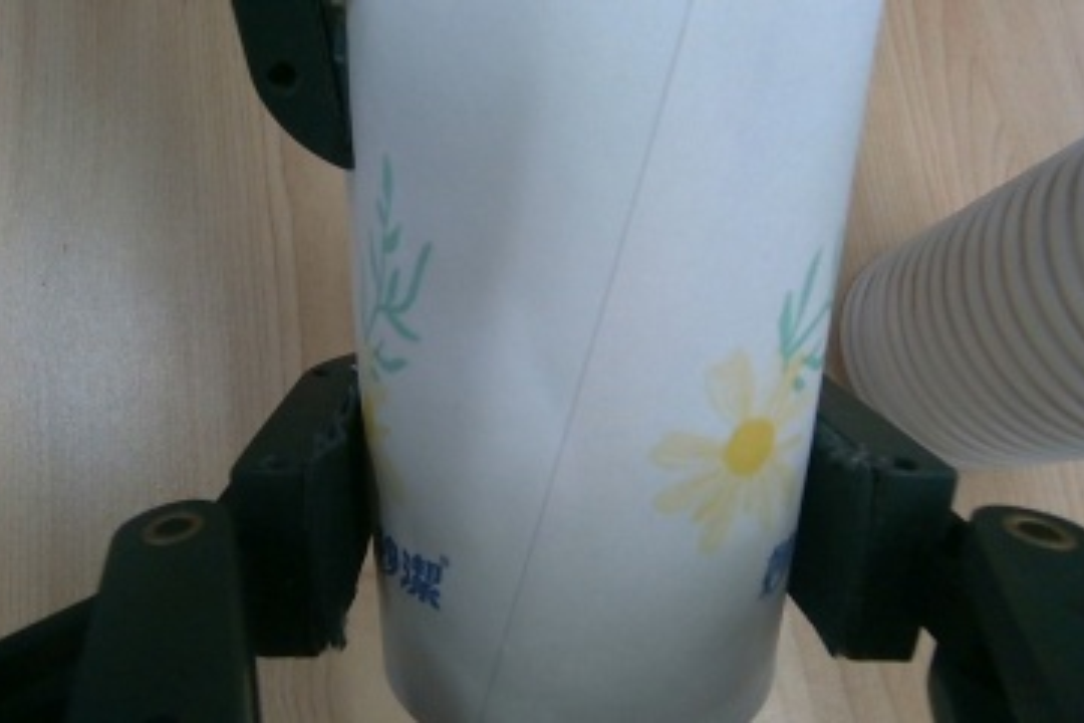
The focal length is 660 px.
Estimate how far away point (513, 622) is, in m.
0.07
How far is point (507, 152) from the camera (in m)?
0.05
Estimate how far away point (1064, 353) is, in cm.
13.5
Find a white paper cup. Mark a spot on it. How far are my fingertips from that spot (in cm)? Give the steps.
Where the fingertips would meet: at (550, 399), depth: about 11.2 cm
White paper cup: at (603, 143), depth: about 5.3 cm
Ahead = object depth - fingertip depth = 5.3 - 11.2 = -5.9 cm
Right of the fingertips: about 0.0 cm
Down from the fingertips: about -2.4 cm
Distance = sqrt(ahead^2 + right^2 + down^2) = sqrt((-5.9)^2 + 0.0^2 + (-2.4)^2) = 6.4 cm
